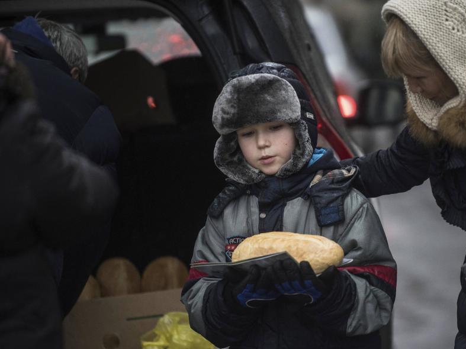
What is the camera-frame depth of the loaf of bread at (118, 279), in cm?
834.2
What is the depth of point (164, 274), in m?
8.428
